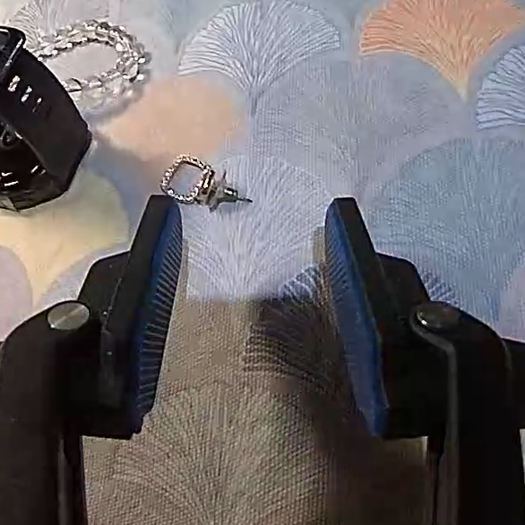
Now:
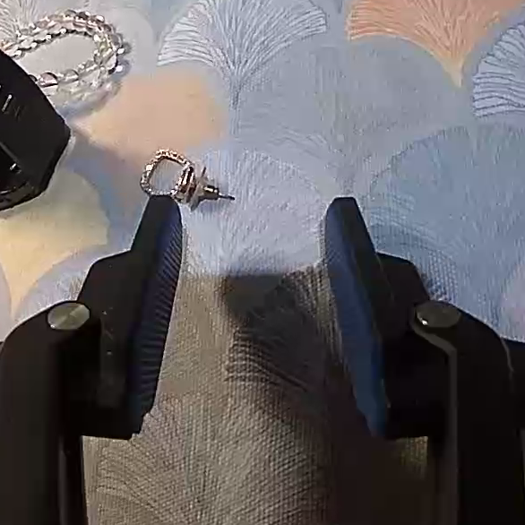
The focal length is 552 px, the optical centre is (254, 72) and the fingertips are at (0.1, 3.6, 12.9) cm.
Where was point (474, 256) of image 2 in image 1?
[475, 257]
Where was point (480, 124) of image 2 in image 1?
[483, 136]
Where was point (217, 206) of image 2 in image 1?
[235, 208]
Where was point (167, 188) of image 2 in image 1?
[183, 190]
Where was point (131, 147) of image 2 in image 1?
[152, 151]
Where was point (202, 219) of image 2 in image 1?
[221, 219]
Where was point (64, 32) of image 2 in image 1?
[86, 41]
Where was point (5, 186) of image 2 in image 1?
[28, 186]
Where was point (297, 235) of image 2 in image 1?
[310, 234]
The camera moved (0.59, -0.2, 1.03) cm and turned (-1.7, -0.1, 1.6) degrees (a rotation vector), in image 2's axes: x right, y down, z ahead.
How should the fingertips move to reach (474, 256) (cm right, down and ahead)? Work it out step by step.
Match in image 1: (475, 257)
Lens distortion: large, but it has little effect on this depth
Corrected for the turn = (475, 257) rotated by (1.7, 0.1, -1.6) degrees = (479, 233)
Disparity in y = 233 - 256 = -23 px
Pixels from centre = 233 - 72 = 161 px
Depth = (focal length · move down - pixels from centre · move ahead) / disparity = (552 · (-0.2) - 161 · 1.03) / (-23) = (-110.4 - 165.83) / (-23) = -276.23 / (-23) = 12.0 cm
Right of the camera ≈ 5.3 cm
Down from the camera ≈ 4.4 cm
Offset = (right, down, depth) - fingertips = (5.3, 4.4, 12.0) - (0.1, 3.6, 12.9) = (5.2, 0.8, -0.9) cm
Between the fingers? no
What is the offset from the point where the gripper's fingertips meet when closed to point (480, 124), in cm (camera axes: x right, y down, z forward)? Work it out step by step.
Match in image 1: (483, 136)
Lens distortion: too large to triangulate
Depth by eye ≈ 13.9 cm
Right of the camera ≈ 6.1 cm
Down from the camera ≈ 1.4 cm
Offset = (right, down, depth) - fingertips = (6.1, 1.4, 13.9) - (0.1, 3.6, 12.9) = (6.0, -2.2, 1.0) cm
Between the fingers? no
